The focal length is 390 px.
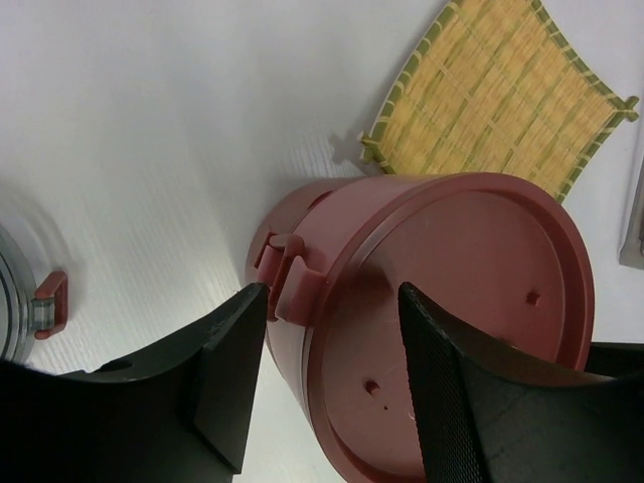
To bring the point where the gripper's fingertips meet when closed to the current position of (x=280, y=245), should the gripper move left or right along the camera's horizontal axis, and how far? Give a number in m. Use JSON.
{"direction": "left", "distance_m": 0.020}

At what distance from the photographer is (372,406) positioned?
0.523 ft

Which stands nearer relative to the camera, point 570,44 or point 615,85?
point 570,44

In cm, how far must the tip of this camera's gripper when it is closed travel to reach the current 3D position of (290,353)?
2.9

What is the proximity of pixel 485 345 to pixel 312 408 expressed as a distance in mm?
79

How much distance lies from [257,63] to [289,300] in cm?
20.1

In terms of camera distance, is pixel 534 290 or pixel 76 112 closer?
pixel 534 290

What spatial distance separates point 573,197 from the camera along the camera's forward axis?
0.400m

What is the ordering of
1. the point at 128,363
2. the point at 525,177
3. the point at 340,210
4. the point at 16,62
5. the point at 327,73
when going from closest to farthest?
the point at 128,363 < the point at 340,210 < the point at 16,62 < the point at 327,73 < the point at 525,177

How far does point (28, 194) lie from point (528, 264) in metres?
0.284

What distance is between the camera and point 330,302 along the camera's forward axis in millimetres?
136

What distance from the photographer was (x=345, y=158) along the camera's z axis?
307 millimetres

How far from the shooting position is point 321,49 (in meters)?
0.288

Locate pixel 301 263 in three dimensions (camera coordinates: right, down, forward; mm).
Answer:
(-9, 8, 142)

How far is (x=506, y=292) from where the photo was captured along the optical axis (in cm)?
17.6

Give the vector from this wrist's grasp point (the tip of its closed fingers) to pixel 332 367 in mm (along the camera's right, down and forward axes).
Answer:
(1, 29, 0)

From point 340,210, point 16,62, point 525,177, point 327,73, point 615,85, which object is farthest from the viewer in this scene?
point 615,85

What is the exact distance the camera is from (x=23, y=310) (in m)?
0.214

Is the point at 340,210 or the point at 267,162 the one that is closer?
the point at 340,210

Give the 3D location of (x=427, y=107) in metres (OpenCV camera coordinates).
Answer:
(0.081, -0.110, 0.318)

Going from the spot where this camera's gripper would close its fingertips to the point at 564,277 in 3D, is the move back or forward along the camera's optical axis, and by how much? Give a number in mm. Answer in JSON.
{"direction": "forward", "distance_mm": 37}

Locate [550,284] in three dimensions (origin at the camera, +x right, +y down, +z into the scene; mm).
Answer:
(106, 20, 185)

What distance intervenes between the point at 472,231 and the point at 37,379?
6.04 inches

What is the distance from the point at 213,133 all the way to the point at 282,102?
54 millimetres

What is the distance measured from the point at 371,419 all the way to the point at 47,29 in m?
0.278

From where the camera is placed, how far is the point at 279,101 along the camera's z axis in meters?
0.283

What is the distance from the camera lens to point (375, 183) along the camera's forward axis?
177 millimetres
